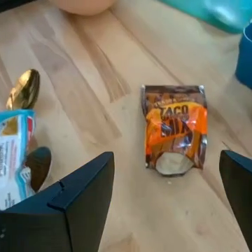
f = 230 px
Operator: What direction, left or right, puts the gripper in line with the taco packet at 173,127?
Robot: right
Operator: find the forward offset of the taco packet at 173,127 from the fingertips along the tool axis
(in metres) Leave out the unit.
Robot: 0.127
